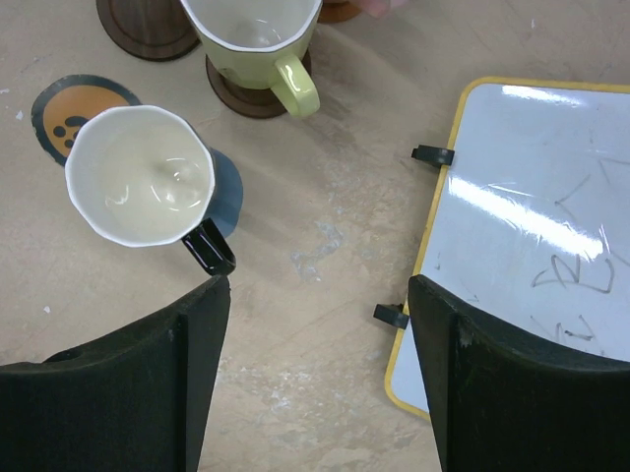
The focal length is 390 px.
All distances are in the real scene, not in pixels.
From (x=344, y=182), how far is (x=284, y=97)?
0.102 meters

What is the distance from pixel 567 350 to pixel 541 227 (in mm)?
261

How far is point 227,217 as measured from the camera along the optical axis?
34.5 centimetres

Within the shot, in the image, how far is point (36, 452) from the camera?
55 mm

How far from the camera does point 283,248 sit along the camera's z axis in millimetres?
355

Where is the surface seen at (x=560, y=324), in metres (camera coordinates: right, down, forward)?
(0.185, 0.064, 0.296)

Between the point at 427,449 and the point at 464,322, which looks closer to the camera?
the point at 464,322

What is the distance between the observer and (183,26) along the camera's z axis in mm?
322

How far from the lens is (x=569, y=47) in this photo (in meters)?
0.373

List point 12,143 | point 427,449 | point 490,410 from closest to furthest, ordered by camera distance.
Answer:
point 490,410 < point 12,143 < point 427,449

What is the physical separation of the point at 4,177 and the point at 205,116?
0.571 ft

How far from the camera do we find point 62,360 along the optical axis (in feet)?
0.236

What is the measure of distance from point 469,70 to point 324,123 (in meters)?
0.148

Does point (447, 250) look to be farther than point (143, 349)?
Yes

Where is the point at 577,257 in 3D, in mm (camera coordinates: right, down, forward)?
(196, 12, 294)

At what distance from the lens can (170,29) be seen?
32.1 cm

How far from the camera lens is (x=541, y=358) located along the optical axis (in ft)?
0.228

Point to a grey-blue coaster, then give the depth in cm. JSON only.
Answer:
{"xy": [223, 192], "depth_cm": 34.3}
